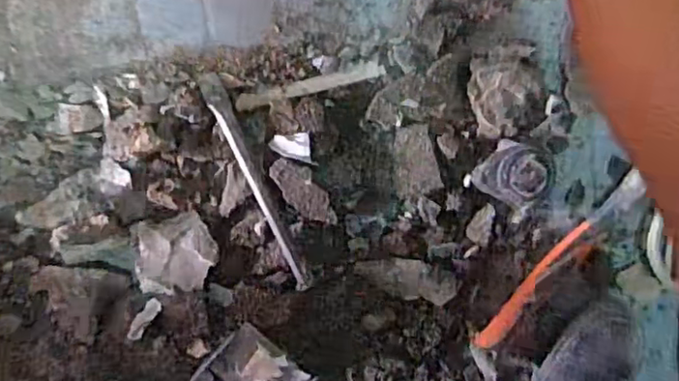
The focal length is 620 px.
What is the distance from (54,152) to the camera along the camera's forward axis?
0.640 meters

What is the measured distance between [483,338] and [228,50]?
0.413 metres

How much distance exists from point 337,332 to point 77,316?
27.7 centimetres

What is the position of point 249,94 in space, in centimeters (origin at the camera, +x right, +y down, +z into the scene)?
(-9.3, -9.9, 64.4)

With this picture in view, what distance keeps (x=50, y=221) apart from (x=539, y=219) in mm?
520

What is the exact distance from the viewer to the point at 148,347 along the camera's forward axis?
666 mm

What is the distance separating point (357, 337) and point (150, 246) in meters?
0.243

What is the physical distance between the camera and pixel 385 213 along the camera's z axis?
670 mm

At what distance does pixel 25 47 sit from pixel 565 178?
0.591 metres

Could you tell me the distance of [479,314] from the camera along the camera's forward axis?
0.691 meters

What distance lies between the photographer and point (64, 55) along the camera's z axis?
65.1 cm

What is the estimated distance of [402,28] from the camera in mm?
656

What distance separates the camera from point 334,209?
0.665 metres

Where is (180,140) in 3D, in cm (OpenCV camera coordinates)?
(-16.5, -5.2, 64.7)

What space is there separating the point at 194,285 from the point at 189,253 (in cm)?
3.5

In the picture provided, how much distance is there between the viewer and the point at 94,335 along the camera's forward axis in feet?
2.170

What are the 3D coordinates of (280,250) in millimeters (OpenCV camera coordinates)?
(-62, 64, 656)

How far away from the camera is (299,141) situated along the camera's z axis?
645 millimetres
